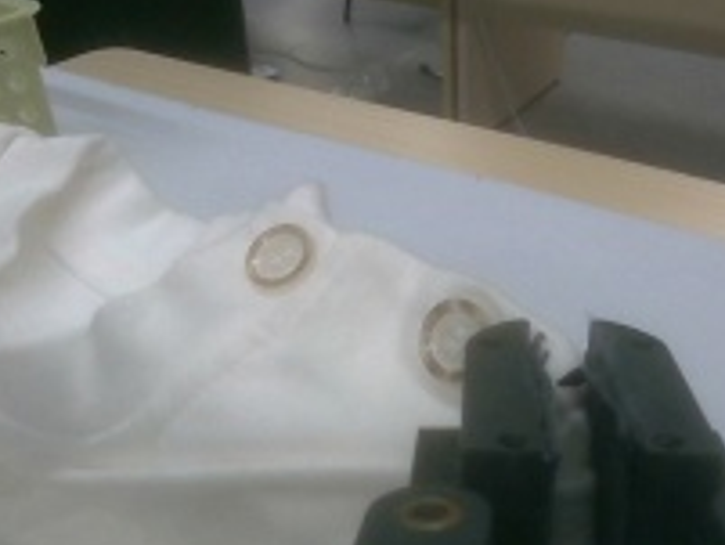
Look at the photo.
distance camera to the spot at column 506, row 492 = 7.5 cm
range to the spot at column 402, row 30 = 268.4 cm
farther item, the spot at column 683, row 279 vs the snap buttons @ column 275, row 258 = the spot at column 683, row 279
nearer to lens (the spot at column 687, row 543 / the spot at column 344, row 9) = the spot at column 687, row 543
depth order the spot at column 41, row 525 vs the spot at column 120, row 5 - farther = the spot at column 120, row 5
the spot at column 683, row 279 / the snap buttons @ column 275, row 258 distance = 22.5 cm
